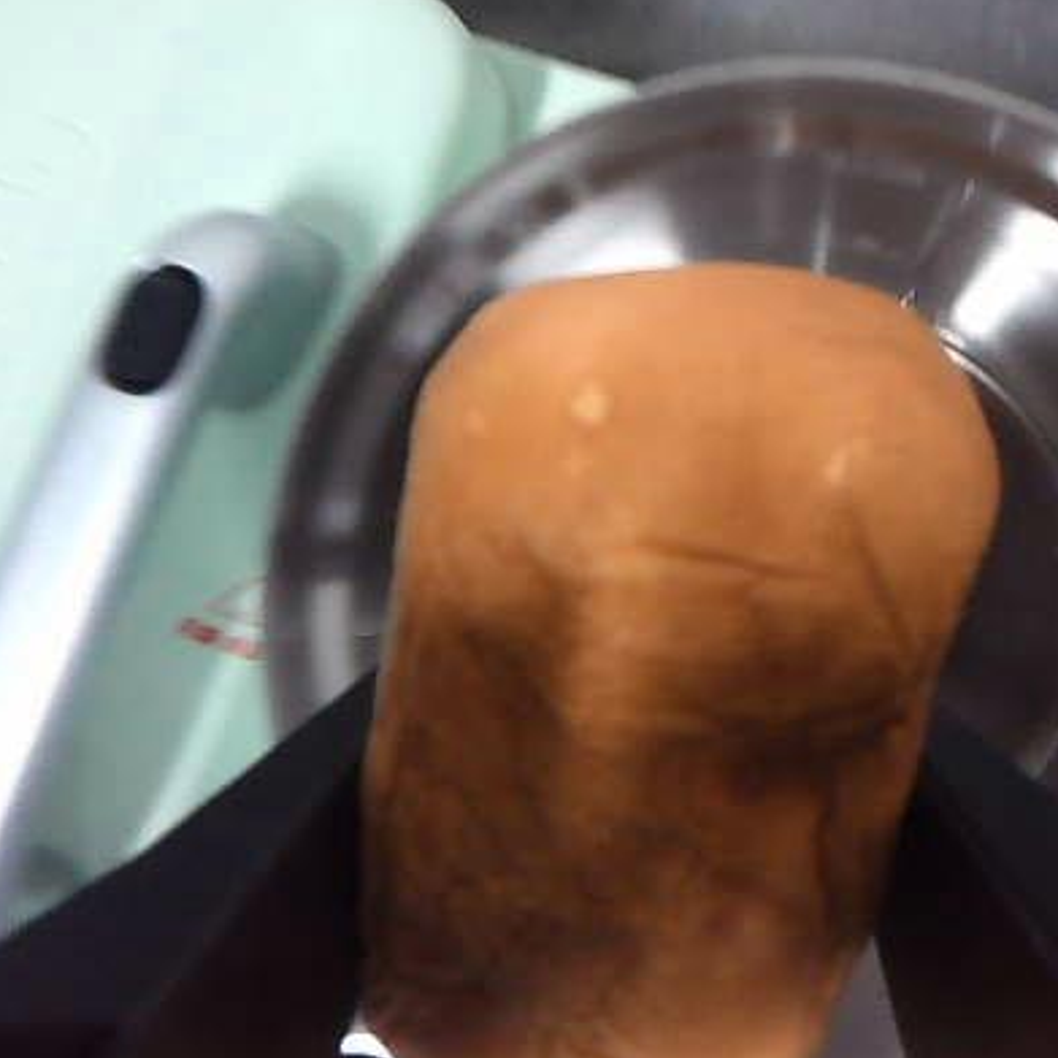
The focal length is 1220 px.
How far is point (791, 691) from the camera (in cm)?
8.6
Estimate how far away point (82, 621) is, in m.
0.20
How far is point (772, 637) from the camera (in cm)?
8.5
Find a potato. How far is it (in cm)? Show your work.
Position in the image: (675, 637)
Endpoints: (384, 636), (925, 714)
Size in pixels = √((925 − 384)² + (714 − 636)²) = 547 px
Actual size ≈ 4.1 cm
Depth = focal length × actual size ÷ size in pixels = 1220 × 4.1 ÷ 547 = 9.1 cm
